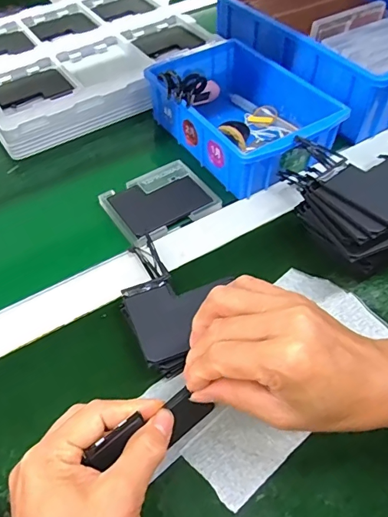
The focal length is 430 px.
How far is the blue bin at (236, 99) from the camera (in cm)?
48.8
